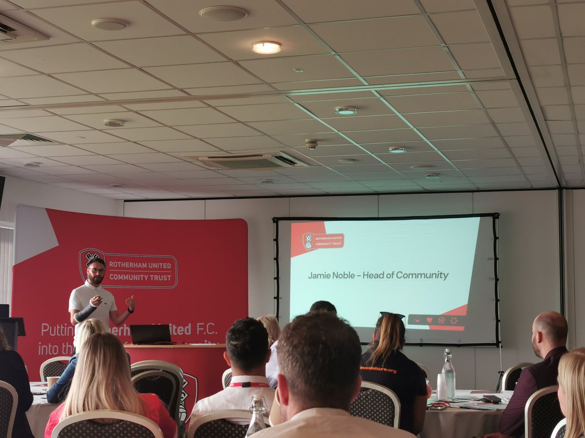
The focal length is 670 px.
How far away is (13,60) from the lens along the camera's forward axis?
14.5 ft

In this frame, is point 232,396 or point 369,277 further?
point 369,277

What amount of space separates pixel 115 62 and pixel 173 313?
21.8 ft

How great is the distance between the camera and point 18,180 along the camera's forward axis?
9516mm

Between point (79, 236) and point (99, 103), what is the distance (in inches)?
194

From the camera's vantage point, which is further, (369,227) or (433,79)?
(369,227)

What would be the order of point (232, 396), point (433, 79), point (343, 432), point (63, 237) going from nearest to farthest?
point (343, 432)
point (232, 396)
point (433, 79)
point (63, 237)

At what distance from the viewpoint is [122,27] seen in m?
3.82

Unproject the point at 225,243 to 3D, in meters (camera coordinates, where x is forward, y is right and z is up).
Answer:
(10.95, -1.09, -0.40)

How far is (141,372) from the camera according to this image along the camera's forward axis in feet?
17.1

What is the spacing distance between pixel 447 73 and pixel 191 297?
6.92 metres

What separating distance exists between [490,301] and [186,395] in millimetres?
4685

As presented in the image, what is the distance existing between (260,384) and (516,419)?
1904mm

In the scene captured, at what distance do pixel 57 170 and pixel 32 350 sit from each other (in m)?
2.47

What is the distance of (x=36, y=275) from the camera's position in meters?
9.32

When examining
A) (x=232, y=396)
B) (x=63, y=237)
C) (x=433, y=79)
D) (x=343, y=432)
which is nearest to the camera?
(x=343, y=432)

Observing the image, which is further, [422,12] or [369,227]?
[369,227]

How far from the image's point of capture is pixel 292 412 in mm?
1500

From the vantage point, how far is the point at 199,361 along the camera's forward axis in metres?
7.99

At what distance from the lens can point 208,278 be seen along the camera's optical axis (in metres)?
10.8

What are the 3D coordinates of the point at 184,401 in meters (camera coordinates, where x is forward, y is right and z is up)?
(8.34, -1.35, -2.28)

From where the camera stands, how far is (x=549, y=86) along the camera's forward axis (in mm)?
5000

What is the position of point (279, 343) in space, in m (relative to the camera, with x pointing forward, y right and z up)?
(1.60, -0.03, -0.30)
